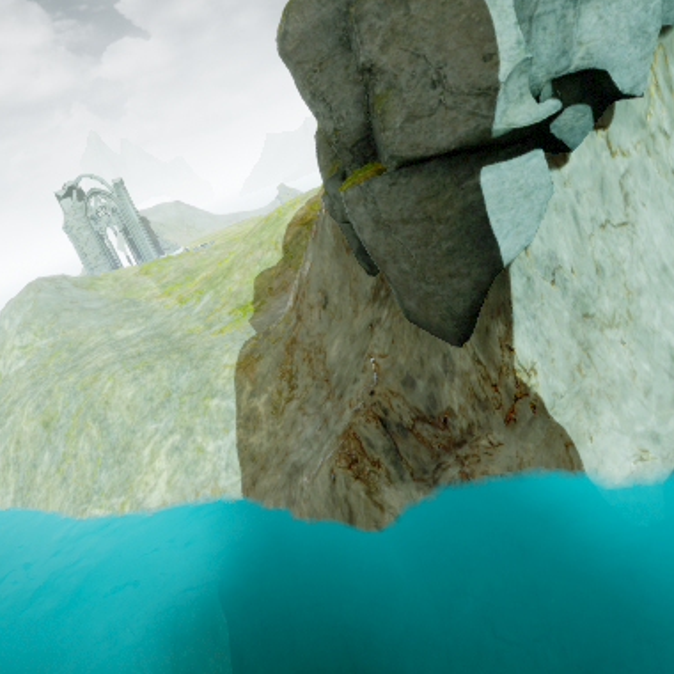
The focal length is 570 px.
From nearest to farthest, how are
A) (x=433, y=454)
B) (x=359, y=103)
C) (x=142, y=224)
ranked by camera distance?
(x=359, y=103), (x=433, y=454), (x=142, y=224)

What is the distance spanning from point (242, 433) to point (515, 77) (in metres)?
14.5

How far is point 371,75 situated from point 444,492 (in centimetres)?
1085

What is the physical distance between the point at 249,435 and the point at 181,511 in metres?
3.36

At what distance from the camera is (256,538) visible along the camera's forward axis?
1810cm

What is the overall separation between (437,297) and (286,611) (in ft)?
33.0

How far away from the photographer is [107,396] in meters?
24.8

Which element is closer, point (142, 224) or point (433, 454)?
point (433, 454)

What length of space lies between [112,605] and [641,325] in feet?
59.0

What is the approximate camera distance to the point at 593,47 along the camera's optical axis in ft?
37.9

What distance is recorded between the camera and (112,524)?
69.9 feet

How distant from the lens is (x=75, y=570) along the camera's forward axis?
2129 cm

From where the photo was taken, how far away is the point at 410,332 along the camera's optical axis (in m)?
16.3

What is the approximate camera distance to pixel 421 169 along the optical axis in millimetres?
13873

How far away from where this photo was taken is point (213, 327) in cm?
2805

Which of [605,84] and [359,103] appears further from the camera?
[359,103]

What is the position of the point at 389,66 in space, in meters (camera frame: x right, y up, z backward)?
(1.26, 6.45, -13.03)

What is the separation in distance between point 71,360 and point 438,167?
2318 centimetres

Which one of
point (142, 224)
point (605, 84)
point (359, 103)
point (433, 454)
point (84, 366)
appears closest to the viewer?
point (605, 84)

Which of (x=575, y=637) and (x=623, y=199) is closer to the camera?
(x=575, y=637)

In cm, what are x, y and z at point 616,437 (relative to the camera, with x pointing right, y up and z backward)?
(665, -234, -1348)

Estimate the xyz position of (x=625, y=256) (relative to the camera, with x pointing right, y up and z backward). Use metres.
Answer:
(7.06, 2.00, -13.56)

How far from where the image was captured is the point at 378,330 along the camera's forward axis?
16981 millimetres
